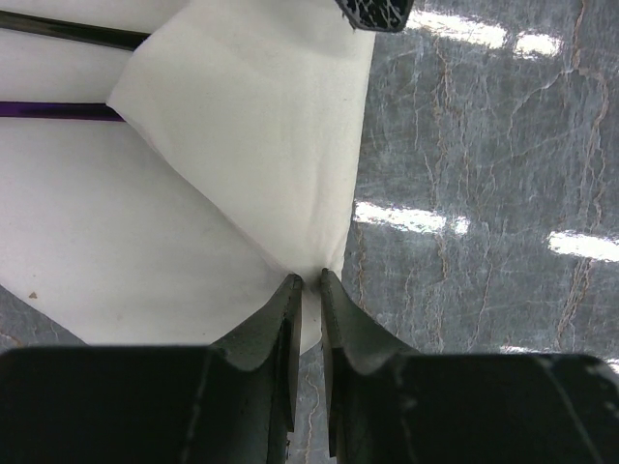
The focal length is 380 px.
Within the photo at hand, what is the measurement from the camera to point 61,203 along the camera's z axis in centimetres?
13.6

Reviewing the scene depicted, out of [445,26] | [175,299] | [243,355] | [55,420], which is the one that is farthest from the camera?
[175,299]

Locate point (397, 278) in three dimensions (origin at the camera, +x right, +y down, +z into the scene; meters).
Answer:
(0.033, 0.018, 0.154)

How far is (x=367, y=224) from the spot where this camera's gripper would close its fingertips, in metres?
0.03

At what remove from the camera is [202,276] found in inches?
5.85

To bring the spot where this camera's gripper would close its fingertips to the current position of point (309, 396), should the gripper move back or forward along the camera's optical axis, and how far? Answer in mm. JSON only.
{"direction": "forward", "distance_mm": 25}

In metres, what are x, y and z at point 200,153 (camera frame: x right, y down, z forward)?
(-0.039, -0.027, 0.130)

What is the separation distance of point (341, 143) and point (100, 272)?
10.4cm

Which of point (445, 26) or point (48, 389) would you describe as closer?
point (48, 389)

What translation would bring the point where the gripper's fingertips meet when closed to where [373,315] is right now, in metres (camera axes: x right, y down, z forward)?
(0.027, 0.016, 0.011)

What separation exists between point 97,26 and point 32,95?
32 millimetres

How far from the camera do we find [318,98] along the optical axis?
125 mm

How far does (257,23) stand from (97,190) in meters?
0.08

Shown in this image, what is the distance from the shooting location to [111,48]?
0.393ft

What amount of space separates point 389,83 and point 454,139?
31 mm

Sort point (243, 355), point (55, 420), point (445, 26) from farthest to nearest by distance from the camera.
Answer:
point (445, 26) → point (243, 355) → point (55, 420)

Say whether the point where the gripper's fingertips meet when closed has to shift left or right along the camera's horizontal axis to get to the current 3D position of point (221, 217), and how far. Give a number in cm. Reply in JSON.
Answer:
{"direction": "left", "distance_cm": 3.3}

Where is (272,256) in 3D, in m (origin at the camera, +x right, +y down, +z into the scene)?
(-0.016, 0.009, 0.145)

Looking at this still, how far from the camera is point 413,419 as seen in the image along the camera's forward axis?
0.03 m

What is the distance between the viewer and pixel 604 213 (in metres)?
0.15

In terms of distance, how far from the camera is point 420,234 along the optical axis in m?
0.15

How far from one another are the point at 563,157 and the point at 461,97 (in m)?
0.05

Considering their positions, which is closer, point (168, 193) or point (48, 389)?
point (48, 389)

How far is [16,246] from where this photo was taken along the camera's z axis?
140 millimetres

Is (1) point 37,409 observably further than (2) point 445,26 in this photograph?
No

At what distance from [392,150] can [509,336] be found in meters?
0.10

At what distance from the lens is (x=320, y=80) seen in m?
0.12
